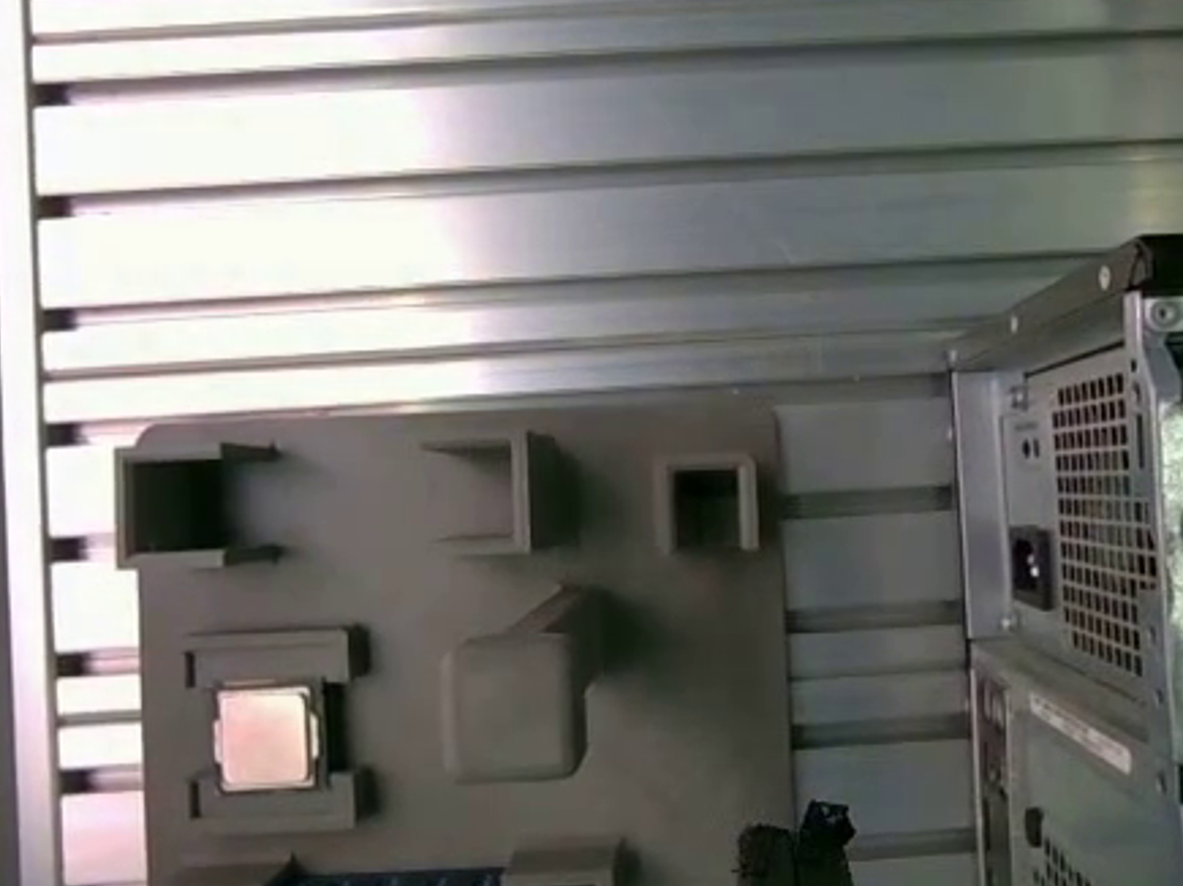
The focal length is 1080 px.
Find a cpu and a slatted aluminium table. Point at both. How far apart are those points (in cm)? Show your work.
Cpu: at (270, 737), depth ≈ 35.0 cm
Slatted aluminium table: at (673, 110), depth ≈ 38.0 cm
Offset across the image ≈ 25.1 cm
Depth offset = 38.0 − 35.0 = 3.0 cm
Total distance = √(offset across the image² + depth offset²) = √(25.1² + 3.0²) = 25.3 cm
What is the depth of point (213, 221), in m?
0.376
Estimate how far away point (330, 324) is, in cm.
37.6
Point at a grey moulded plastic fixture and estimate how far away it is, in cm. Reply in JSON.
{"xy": [645, 656], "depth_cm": 36.8}
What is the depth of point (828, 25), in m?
0.382
